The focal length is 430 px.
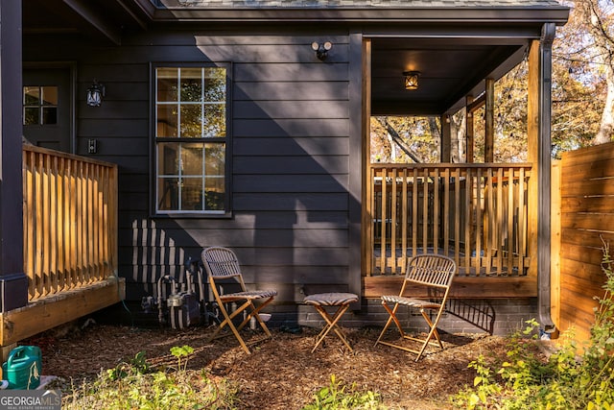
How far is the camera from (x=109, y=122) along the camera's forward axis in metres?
4.19

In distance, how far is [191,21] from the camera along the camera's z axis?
13.3 ft

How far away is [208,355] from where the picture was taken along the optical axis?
3.35 meters

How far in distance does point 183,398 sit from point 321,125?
269 cm

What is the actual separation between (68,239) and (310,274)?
2.10m

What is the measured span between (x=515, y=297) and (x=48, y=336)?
4.25m

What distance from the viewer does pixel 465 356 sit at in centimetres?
351

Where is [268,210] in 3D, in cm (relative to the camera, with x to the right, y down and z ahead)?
(-38, 6, 415)

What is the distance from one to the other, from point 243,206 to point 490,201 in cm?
239

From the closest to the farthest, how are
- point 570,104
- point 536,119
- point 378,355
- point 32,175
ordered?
1. point 32,175
2. point 378,355
3. point 536,119
4. point 570,104

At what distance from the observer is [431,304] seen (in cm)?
346

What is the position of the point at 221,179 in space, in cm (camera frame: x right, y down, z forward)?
(-85, -26, 421)

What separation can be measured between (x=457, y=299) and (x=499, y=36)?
2.56 m

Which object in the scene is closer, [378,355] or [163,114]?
[378,355]

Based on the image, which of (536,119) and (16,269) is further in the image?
(536,119)

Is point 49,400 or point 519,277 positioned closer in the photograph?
point 49,400

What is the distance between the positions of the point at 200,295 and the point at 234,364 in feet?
3.73

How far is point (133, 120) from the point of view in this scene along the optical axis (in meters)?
4.18

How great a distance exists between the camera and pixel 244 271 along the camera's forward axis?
13.6ft

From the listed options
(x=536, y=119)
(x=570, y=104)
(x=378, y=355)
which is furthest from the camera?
(x=570, y=104)

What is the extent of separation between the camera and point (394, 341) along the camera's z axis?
3844 mm

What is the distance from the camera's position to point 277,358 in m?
3.34

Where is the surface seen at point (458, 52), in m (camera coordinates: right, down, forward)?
(1.75, -1.77, 4.94)
